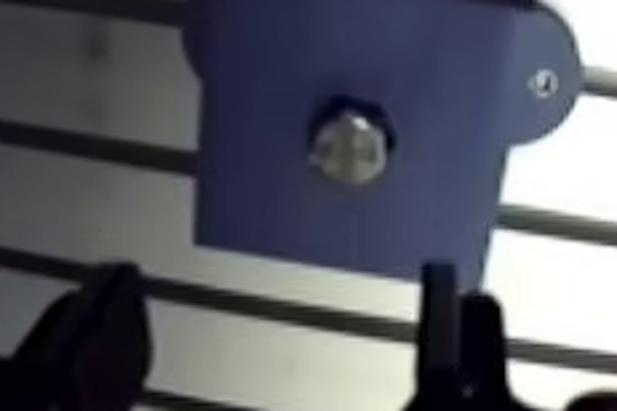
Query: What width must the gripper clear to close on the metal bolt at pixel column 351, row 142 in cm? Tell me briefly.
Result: Around 1.8 cm across.
